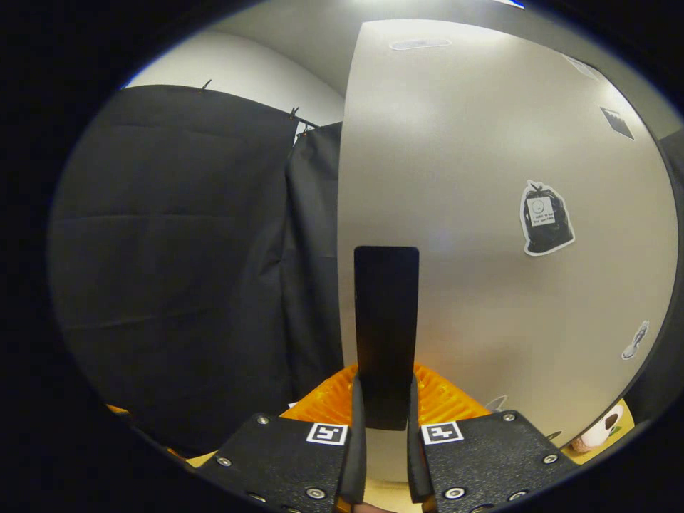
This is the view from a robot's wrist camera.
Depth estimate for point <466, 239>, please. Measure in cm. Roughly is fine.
I'd say 13 cm.
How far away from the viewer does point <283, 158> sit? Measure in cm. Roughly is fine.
About 117 cm from the camera.
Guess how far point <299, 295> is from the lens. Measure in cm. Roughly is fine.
About 104 cm from the camera.
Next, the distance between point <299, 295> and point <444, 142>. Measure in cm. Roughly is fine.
About 99 cm, straight-line.
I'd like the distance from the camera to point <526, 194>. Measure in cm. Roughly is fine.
Depth: 11 cm.
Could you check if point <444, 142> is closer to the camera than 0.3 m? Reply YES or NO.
YES
